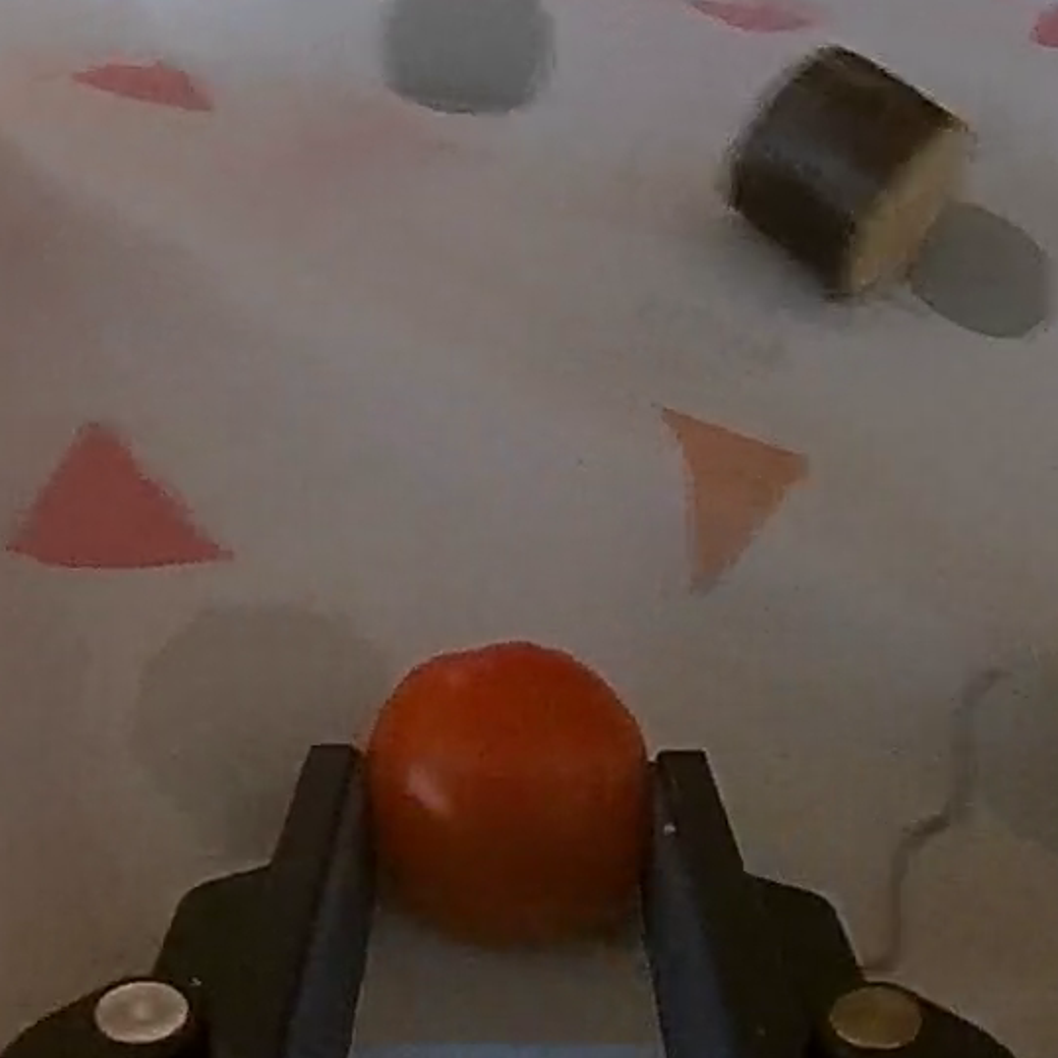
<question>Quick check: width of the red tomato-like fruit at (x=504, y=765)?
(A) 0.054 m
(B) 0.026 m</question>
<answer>B</answer>
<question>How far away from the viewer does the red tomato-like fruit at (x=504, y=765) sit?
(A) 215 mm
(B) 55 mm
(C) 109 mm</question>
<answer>C</answer>
